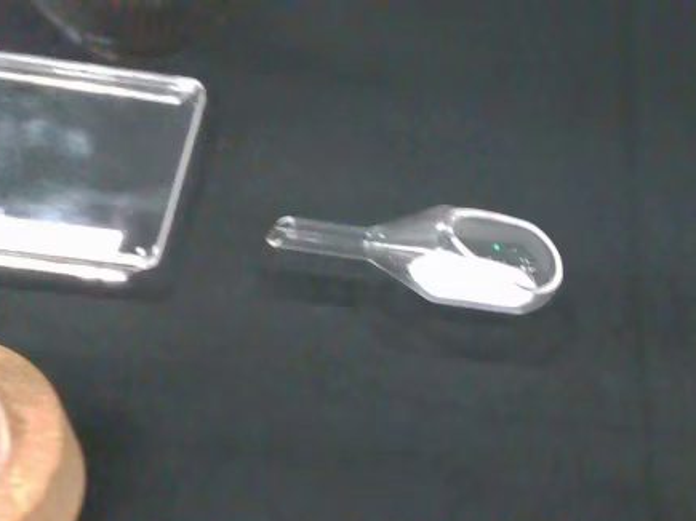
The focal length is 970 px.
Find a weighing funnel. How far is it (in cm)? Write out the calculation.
Pixel: (445, 264)
Opposite edges: (271, 230), (562, 272)
Size in the image = sqrt((562 - 271)**2 + (272 - 230)**2) = 294 px
True size ~ 11.1 cm
Distance = focal length * true size / size in the image = 970 * 11.1 / 294 = 36.6 cm
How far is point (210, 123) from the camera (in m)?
0.395
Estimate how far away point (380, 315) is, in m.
0.355
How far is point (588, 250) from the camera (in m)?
0.387
